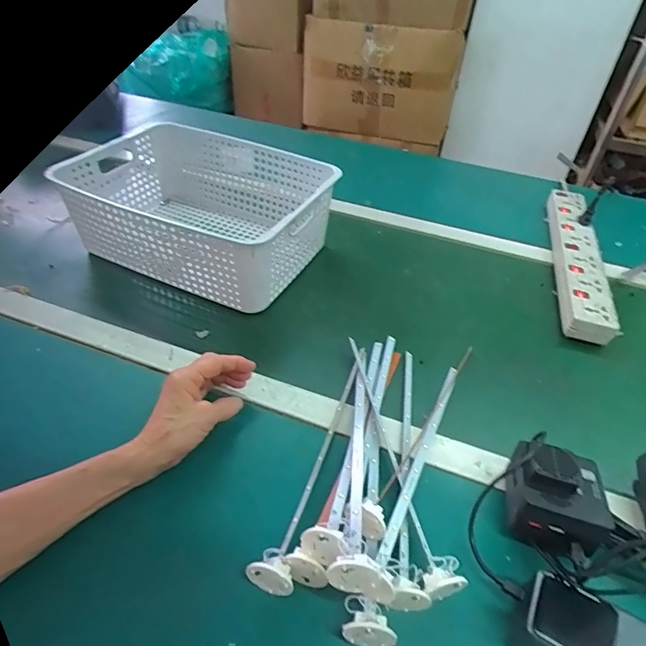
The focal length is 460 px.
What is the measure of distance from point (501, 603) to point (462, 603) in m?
0.03

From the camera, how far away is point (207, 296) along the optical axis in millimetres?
639

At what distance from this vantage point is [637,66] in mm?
1549

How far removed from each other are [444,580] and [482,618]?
5.3 centimetres

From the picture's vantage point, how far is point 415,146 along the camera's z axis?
6.666 ft

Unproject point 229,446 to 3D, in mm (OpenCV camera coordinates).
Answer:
(-96, 127, 471)

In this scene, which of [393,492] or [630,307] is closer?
[393,492]

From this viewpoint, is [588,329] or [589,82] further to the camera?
[589,82]

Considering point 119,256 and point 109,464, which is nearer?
point 109,464

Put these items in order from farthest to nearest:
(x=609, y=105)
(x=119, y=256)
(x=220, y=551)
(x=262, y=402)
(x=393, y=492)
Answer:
1. (x=609, y=105)
2. (x=119, y=256)
3. (x=262, y=402)
4. (x=393, y=492)
5. (x=220, y=551)

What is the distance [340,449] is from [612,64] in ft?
6.24

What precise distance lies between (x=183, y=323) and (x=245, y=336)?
0.08 metres

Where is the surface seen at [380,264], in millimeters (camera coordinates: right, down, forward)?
(94, -95, 747)

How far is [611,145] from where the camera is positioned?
1.71 meters

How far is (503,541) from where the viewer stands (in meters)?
0.42

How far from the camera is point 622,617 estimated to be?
331mm

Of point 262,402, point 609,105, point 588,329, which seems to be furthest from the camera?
point 609,105

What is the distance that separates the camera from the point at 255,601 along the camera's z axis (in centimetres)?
36.5

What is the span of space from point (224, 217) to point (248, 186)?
0.07 metres

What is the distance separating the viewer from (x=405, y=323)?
0.66 metres

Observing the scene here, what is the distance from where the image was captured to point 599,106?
176.6 cm

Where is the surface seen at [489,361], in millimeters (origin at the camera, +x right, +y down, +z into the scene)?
(220, 51, 605)

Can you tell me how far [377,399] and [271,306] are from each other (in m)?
0.21
